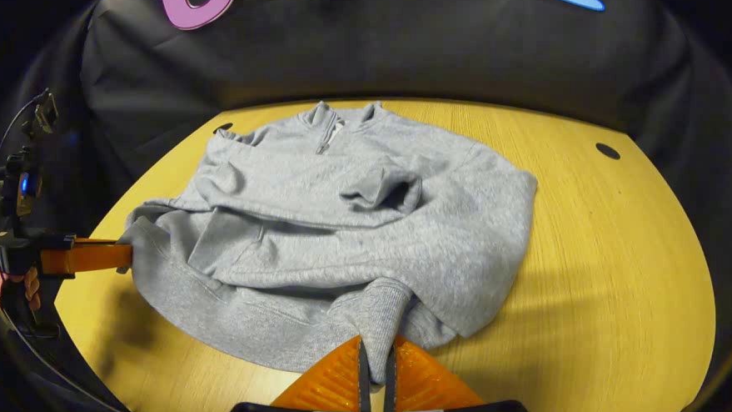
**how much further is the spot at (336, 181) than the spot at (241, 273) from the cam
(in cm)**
10.1 centimeters

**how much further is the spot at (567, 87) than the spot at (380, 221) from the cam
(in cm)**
16.6 centimeters

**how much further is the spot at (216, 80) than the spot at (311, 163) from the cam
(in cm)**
21.2 centimeters

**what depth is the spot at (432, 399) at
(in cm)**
7.0 centimeters

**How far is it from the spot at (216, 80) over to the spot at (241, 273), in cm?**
65.0 centimeters

